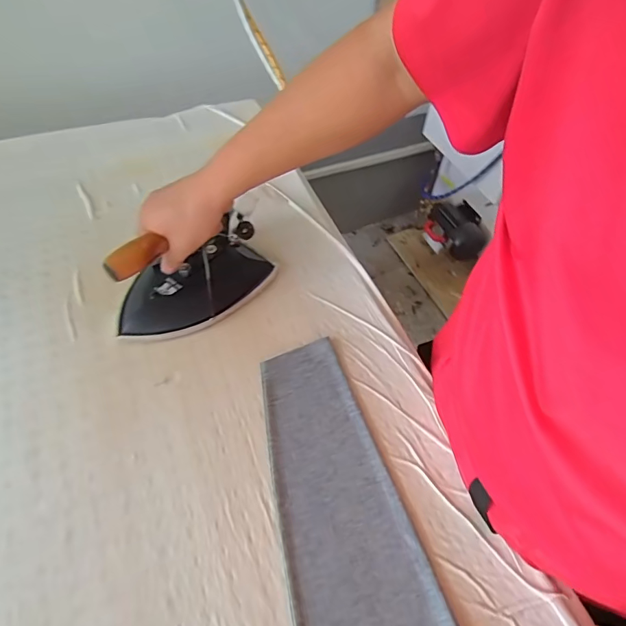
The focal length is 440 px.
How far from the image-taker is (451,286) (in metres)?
1.62

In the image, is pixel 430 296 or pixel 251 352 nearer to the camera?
pixel 251 352

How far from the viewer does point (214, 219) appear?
0.49m

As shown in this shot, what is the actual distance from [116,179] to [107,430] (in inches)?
17.48

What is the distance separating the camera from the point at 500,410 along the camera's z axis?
32.7 cm

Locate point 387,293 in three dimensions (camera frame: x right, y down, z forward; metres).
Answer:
(0.286, -0.079, 1.671)

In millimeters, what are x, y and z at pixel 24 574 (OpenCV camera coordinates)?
(-249, 226, 407)

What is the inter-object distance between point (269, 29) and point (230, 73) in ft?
0.90

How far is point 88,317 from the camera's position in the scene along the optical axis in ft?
1.84

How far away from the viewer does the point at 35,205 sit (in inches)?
26.05

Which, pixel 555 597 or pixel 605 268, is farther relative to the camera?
pixel 555 597

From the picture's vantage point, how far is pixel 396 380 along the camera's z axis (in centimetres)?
52.2

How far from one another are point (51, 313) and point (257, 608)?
41.2 centimetres

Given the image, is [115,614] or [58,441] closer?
[115,614]

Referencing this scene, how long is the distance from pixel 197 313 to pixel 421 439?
0.993 feet

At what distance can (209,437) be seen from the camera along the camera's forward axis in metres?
0.48

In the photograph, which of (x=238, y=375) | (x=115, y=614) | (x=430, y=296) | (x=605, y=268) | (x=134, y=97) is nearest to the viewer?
(x=605, y=268)

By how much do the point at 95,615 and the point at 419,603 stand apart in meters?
0.28

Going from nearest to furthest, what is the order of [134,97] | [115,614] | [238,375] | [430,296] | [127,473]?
[115,614] → [127,473] → [238,375] → [134,97] → [430,296]

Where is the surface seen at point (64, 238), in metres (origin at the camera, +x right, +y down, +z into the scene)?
(-0.346, -0.105, 0.633)

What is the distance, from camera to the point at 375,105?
1.341 ft

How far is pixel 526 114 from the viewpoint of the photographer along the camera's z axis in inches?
9.34

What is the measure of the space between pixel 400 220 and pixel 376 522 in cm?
151.5
